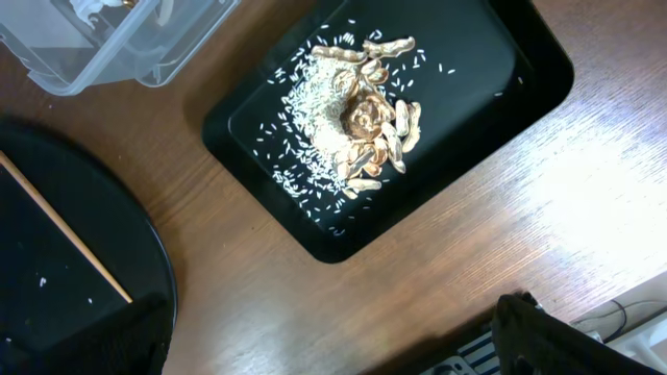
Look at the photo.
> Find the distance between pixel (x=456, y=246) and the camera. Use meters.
0.358 meters
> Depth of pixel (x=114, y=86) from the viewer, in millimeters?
336 millimeters
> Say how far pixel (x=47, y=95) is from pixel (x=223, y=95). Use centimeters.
18.9 centimeters
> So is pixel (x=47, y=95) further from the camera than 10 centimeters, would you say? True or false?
true
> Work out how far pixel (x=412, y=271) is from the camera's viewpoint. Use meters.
0.373 meters
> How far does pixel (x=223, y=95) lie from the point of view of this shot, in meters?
0.329 meters
